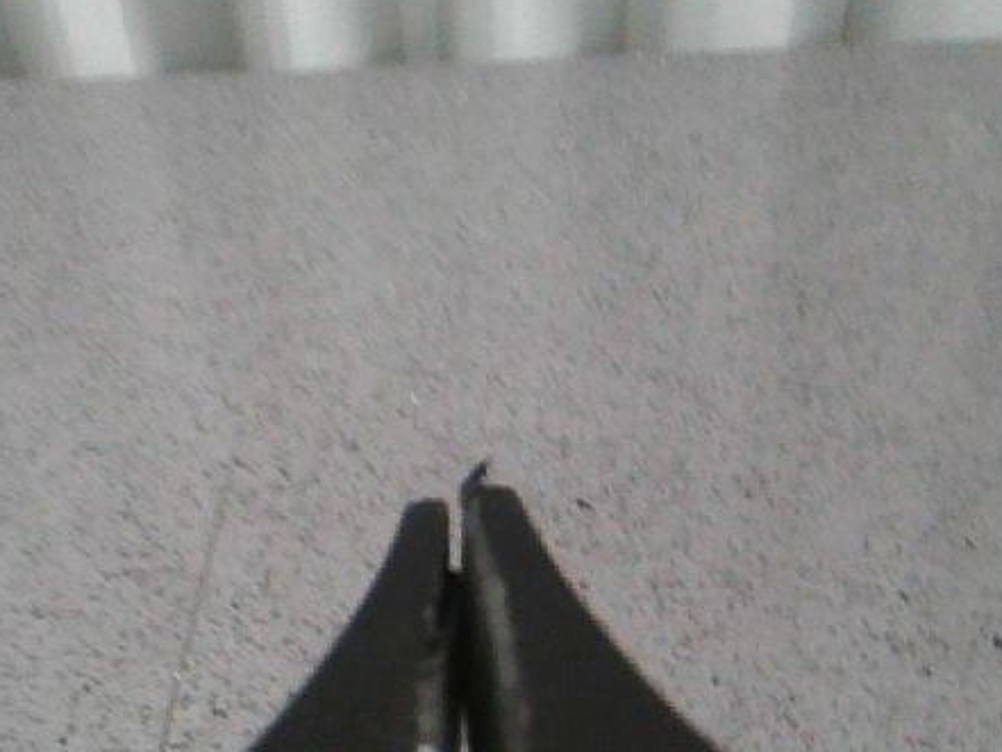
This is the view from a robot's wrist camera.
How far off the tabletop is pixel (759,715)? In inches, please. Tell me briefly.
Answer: Its height is 0.0 in.
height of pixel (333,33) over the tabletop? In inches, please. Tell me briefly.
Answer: Its height is 0.8 in.
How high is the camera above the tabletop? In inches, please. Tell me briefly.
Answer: It's 11.0 in up.
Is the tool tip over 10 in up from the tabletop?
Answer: No
